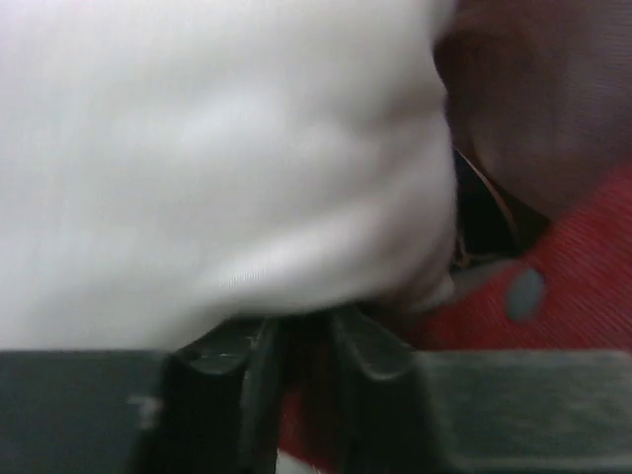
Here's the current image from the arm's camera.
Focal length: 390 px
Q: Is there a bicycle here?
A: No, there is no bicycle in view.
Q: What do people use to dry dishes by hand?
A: A dish towel
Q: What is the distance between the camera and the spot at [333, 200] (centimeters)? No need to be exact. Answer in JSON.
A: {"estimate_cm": 9}
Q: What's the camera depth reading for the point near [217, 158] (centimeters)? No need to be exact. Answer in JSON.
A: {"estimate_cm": 8}
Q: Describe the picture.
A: A blurry close-up shows a puffy white item filling the upper left, with red fabric and a brownish-grey soft item to the right and a dark gripper along the bottom.
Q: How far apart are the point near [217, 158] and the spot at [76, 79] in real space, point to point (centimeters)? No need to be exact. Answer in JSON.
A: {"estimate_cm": 4}
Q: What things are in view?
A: A large white soft item, red fabric with a greyish round spot, a brownish-grey soft item, and dark gripper parts.
